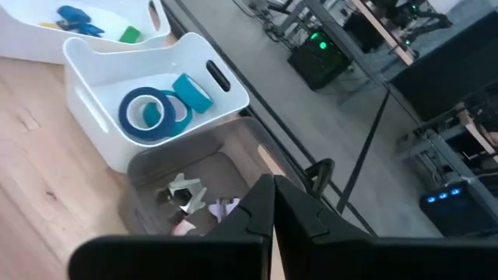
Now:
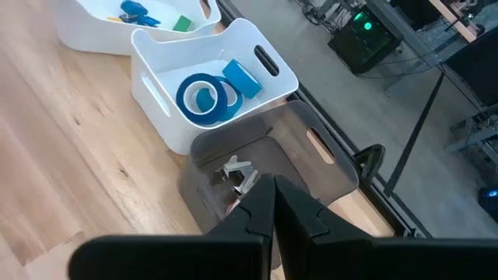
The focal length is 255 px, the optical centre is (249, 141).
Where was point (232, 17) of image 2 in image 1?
[185, 30]
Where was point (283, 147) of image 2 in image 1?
[235, 163]
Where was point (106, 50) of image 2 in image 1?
[36, 58]
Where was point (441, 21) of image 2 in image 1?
[385, 45]
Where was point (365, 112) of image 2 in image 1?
[321, 125]
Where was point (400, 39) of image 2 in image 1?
[351, 59]
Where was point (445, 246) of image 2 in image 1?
on the gripper
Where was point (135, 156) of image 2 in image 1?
[67, 176]
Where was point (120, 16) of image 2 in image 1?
[58, 22]
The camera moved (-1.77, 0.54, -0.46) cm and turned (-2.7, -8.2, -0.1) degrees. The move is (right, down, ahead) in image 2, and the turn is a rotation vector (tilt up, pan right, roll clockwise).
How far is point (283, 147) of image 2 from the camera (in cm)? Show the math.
Match in image 1: (235, 163)
Lens distortion: small
Without the rotation = (235, 163) rotated by (2.7, 8.2, 0.1) degrees = (272, 151)
Shift in x = 272 - 283 = -11 px
Pixels from centre = 272 - 249 = 23 px
Depth = (focal length × move right - pixels from centre × move ahead) / shift = (255 × (-1.77) - 23 × (-0.46)) / (-11) = (-451.35 - (-10.58)) / (-11) = -440.77 / (-11) = 40.1 cm
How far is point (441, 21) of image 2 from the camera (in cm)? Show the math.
Match in image 1: (385, 45)
Lens distortion: small
Without the rotation = (385, 45) rotated by (2.7, 8.2, 0.1) degrees = (440, 21)
Shift in x = 440 - 441 = -1 px, too small to triangulate
Depth ≈ 234.6 cm
